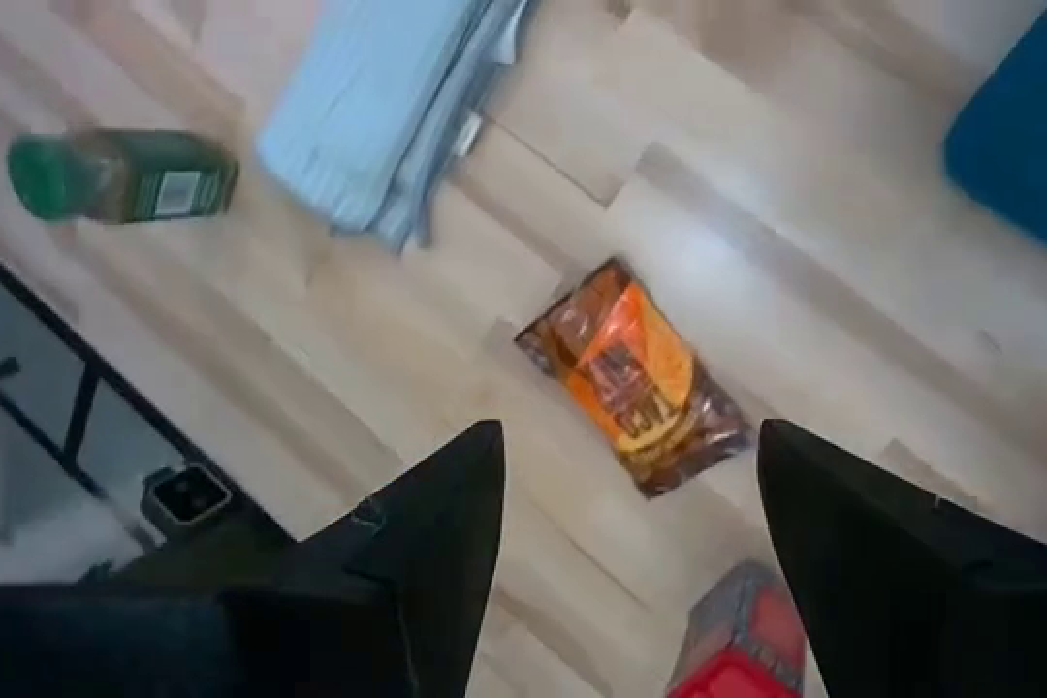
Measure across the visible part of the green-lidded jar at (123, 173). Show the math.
Physical span ≈ 5.4 cm
Opposite edges: (123, 130), (123, 222)
Span in the image = 222 − 130 = 92 px
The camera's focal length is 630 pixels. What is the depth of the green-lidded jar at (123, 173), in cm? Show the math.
Distance from the camera = focal length × physical span ÷ span in the image = 630 × 5.4 ÷ 92 = 37.0 cm
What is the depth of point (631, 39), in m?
0.303
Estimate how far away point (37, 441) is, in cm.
237.0
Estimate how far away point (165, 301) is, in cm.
47.8
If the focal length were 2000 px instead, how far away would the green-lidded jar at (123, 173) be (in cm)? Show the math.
Distance from the camera = focal length × physical span ÷ span in the image = 2000 × 5.4 ÷ 92 = 117.4 cm
